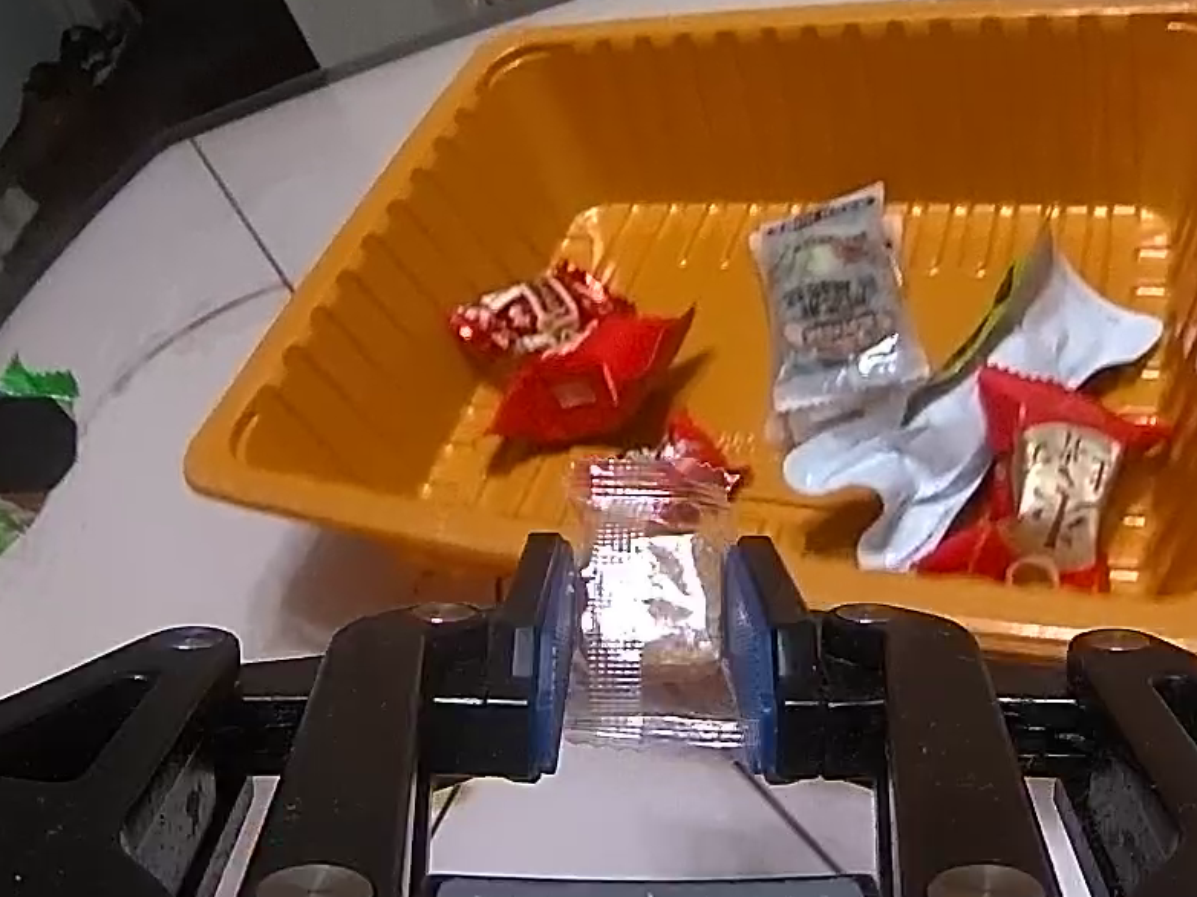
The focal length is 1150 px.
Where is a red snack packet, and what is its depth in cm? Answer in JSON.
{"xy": [570, 394], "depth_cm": 33.8}
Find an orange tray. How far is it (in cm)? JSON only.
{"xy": [629, 152], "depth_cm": 42.2}
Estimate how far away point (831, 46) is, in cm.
36.5
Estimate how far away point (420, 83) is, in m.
0.57
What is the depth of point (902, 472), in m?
0.28
